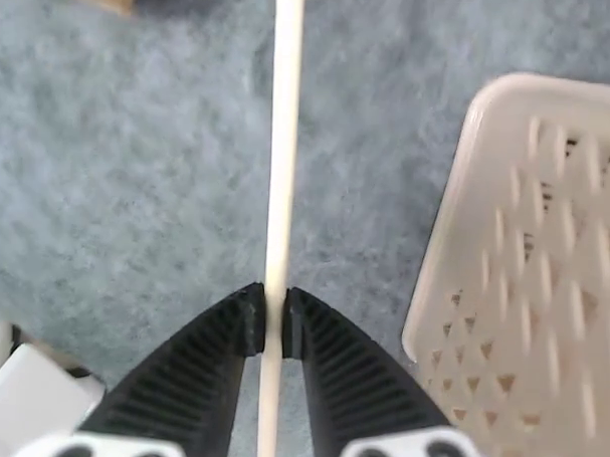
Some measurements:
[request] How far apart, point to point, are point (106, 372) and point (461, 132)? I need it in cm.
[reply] roughly 20.3 centimeters
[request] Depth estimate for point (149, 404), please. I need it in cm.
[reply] Roughly 8.6 centimeters.
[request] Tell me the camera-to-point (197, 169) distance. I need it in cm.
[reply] Estimated at 18.9 centimeters.
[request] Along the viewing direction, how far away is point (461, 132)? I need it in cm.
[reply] Point (461, 132) sits about 18.4 centimeters away.
